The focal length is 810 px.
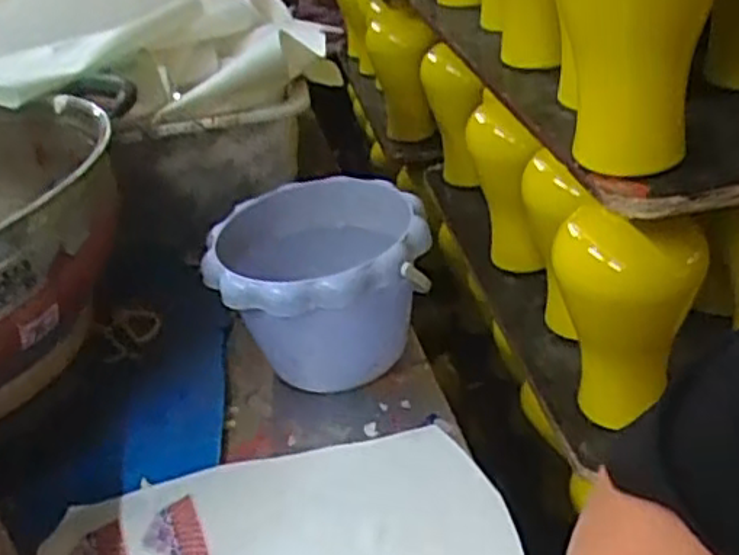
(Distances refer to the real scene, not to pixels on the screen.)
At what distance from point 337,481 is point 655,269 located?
0.249m

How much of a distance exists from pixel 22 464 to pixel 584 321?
386 mm

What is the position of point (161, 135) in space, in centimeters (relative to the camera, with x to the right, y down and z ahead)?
(-18.3, -12.5, 72.2)

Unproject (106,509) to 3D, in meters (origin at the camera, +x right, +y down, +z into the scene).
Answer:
(-0.167, 0.148, 0.523)

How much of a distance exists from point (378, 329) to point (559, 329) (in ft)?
0.729

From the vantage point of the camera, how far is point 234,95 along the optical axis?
78.2 cm

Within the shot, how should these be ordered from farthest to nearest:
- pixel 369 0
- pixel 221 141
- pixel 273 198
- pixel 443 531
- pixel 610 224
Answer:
pixel 369 0 > pixel 221 141 > pixel 273 198 > pixel 610 224 > pixel 443 531

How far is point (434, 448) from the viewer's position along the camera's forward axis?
0.534 meters

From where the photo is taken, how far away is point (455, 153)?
1.077m

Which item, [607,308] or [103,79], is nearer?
[607,308]

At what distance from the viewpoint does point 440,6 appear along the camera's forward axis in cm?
89.1

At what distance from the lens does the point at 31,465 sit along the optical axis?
0.530 m

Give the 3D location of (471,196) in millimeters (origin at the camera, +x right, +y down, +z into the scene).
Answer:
(127, -101, 1013)

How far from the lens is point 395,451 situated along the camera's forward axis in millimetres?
539

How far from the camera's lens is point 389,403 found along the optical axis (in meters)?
0.579

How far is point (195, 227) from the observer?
0.795 metres

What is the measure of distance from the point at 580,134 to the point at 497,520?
282 millimetres

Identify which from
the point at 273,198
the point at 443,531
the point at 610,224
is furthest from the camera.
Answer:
the point at 273,198

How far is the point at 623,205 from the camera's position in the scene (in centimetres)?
45.9

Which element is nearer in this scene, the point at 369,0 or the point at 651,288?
the point at 651,288

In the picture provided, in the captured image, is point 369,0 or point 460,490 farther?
point 369,0

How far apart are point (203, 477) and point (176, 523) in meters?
0.035

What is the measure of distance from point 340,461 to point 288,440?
0.054m
